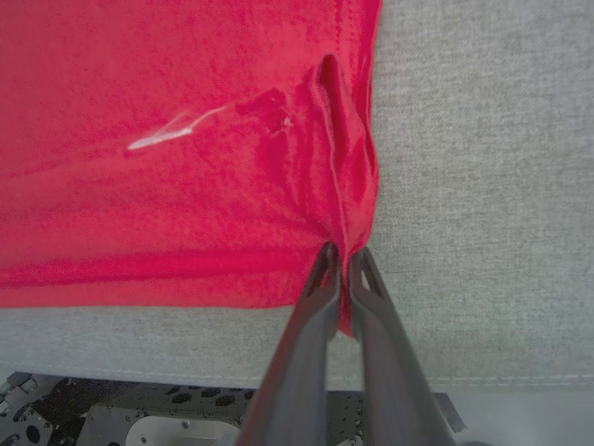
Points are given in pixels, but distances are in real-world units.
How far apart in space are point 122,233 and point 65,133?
0.05 m

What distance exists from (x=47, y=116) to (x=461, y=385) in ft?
0.65

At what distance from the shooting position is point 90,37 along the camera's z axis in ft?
0.41

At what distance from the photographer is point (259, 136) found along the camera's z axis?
11.1cm

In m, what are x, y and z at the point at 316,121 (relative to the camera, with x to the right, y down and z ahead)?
(0.007, -0.035, 0.104)

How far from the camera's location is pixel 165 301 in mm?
136

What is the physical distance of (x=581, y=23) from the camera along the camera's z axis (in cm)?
8.6

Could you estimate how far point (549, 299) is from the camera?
0.10 meters

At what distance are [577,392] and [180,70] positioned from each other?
0.628 feet

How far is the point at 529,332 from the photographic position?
0.331 feet

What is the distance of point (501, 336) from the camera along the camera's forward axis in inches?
4.07

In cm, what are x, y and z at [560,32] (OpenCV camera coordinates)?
(8.7, -6.3, 8.8)

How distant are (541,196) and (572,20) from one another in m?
0.06

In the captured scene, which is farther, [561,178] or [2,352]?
[2,352]

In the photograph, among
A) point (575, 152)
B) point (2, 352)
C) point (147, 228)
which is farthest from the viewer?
point (2, 352)

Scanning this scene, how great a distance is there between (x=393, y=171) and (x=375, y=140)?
0.042 feet

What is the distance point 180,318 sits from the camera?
135 millimetres

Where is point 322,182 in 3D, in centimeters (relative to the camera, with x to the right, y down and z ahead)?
(0.9, -1.4, 10.4)

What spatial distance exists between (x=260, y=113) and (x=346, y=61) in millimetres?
35

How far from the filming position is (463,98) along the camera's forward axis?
97 millimetres

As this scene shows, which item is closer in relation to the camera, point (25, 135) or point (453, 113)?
point (453, 113)

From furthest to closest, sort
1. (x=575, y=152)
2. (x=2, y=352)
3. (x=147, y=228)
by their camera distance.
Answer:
(x=2, y=352) > (x=147, y=228) > (x=575, y=152)

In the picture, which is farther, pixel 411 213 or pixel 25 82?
pixel 25 82
